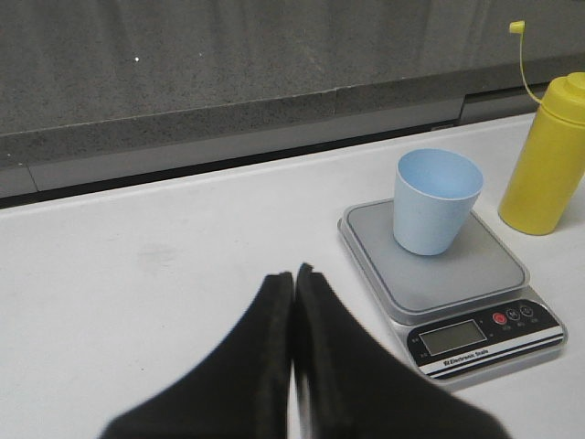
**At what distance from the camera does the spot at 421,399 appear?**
Roughly 6.4 cm from the viewpoint.

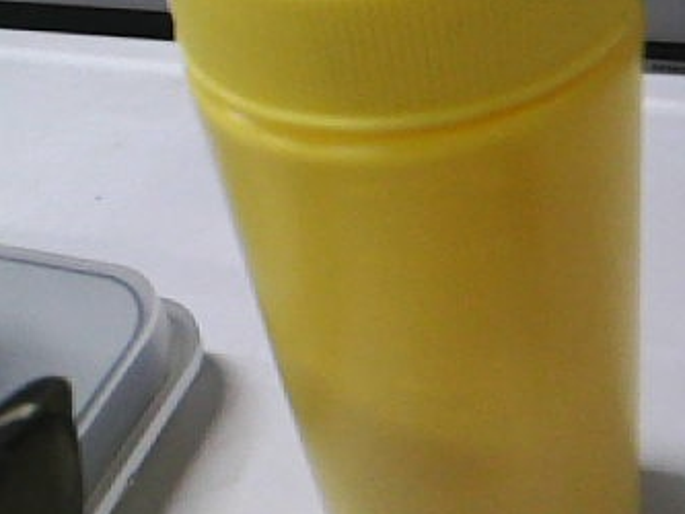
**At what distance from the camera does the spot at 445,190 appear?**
Roughly 11.8 cm from the viewpoint.

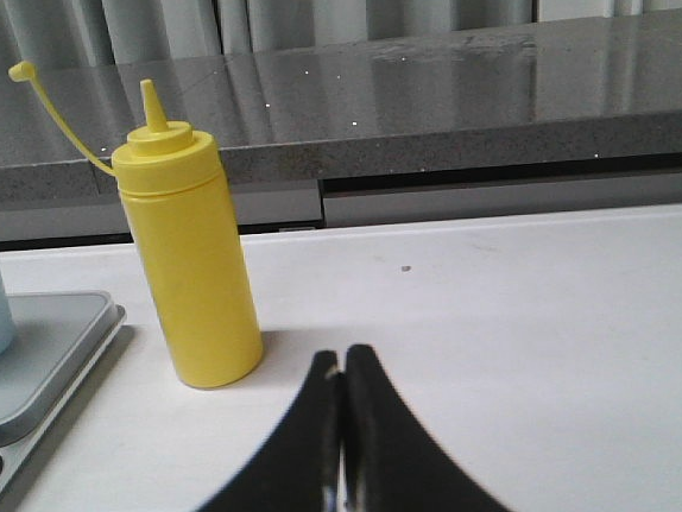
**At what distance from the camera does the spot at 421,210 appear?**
Roughly 59.8 cm from the viewpoint.

